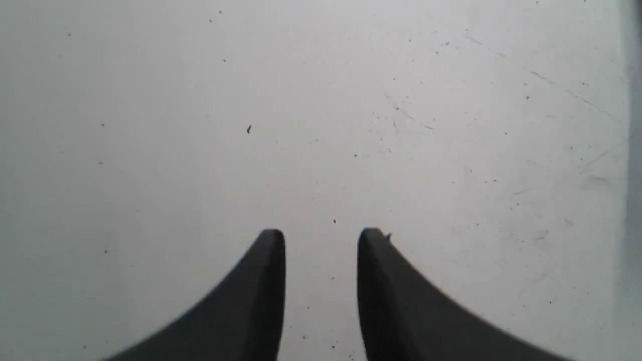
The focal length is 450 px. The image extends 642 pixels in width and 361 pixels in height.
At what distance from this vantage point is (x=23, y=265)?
0.211 metres

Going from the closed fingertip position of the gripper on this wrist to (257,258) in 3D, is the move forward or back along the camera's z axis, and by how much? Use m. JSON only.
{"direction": "back", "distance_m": 0.024}

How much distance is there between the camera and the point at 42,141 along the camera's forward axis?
206 mm

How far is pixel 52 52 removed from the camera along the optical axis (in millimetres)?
202

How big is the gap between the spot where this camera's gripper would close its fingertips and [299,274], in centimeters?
11.6

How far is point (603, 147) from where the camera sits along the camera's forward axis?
0.824ft

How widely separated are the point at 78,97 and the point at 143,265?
84 millimetres

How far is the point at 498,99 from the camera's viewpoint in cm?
23.8

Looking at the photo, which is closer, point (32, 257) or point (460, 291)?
point (32, 257)

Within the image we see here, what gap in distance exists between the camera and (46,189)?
0.684 feet

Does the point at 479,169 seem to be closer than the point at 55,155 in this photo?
No

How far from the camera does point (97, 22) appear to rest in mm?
203

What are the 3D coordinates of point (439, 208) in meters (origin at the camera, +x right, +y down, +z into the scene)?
(0.066, 0.029, 0.241)

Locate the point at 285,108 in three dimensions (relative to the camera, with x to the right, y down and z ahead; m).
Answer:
(-0.015, -0.023, 0.221)

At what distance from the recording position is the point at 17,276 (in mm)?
211

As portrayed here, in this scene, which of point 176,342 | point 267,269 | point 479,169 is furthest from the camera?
point 479,169

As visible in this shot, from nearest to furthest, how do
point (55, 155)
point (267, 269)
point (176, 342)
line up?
point (176, 342)
point (267, 269)
point (55, 155)

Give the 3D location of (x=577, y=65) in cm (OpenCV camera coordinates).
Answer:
(13.9, -4.7, 24.2)

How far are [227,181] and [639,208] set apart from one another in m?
0.232

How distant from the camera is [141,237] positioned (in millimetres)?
218

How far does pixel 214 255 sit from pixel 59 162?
3.28 inches

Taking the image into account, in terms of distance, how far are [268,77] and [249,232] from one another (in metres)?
0.077

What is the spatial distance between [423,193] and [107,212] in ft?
0.515

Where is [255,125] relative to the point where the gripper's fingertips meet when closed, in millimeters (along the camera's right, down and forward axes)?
(-31, -43, 98)

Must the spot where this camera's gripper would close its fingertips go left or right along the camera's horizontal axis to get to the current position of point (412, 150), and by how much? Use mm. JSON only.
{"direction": "right", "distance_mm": 48}

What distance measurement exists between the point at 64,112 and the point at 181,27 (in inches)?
2.56

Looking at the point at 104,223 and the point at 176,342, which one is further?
the point at 104,223
